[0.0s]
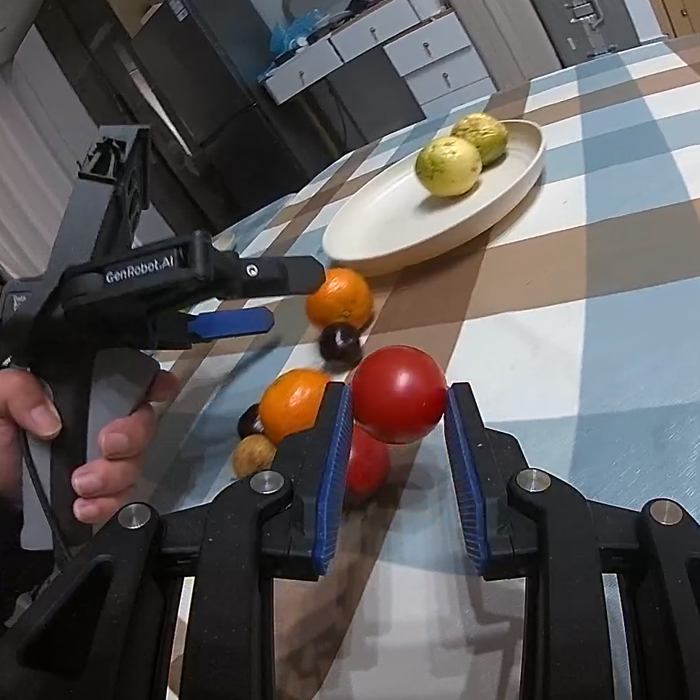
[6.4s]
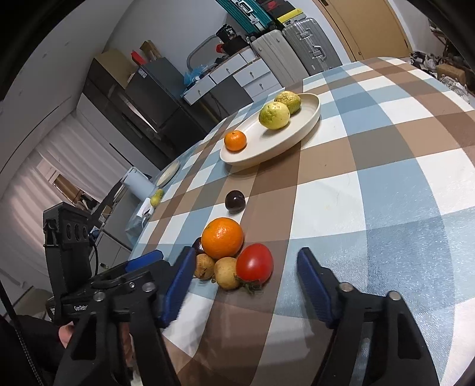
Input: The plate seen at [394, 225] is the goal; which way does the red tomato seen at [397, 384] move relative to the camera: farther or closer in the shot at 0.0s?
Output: Farther.
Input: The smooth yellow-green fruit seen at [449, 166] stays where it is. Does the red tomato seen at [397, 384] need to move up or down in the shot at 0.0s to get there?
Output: Up.
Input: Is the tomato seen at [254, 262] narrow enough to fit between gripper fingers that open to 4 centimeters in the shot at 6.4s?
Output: Yes.
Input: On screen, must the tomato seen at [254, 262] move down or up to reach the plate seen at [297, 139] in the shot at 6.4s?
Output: Up.
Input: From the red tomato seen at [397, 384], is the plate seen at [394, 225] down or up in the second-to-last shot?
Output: Up.
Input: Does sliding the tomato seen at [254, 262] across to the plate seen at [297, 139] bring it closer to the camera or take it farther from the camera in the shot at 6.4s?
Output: Farther.
